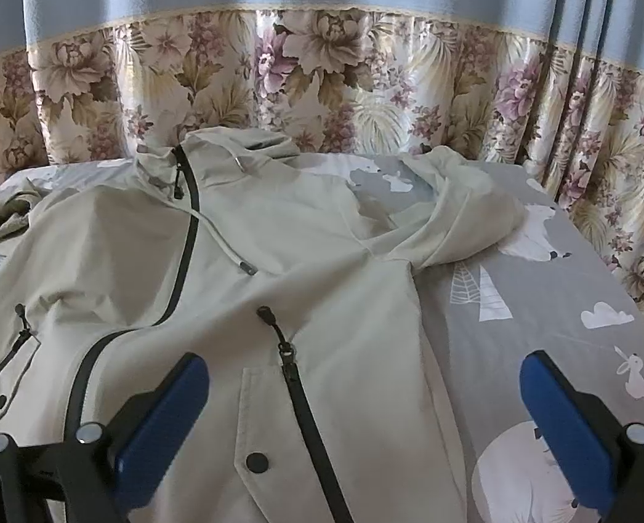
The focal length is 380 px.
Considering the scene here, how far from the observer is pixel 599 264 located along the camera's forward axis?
39.2 centimetres

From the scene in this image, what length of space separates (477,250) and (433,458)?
0.243 m

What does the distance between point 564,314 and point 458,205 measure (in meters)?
0.163

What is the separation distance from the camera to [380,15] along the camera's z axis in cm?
53.2

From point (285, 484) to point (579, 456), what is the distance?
18.8 centimetres

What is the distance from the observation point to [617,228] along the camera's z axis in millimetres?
657

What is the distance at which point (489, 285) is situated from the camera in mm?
367

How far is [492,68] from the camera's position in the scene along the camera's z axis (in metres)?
0.596

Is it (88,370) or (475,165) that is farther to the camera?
(475,165)

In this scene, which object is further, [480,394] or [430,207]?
[430,207]

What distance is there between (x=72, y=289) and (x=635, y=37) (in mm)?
984

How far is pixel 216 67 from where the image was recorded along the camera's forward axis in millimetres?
623

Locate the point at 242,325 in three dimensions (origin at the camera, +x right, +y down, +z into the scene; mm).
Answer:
(-59, 47, 273)

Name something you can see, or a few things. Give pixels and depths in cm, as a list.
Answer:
- grey sheet (576, 342): 30.2 cm

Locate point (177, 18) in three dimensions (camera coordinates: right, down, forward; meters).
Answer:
(-0.253, -0.397, 0.503)

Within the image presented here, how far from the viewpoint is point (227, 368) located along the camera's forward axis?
26.6 centimetres

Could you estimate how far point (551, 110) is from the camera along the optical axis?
560 millimetres

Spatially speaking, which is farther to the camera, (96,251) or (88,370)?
(96,251)
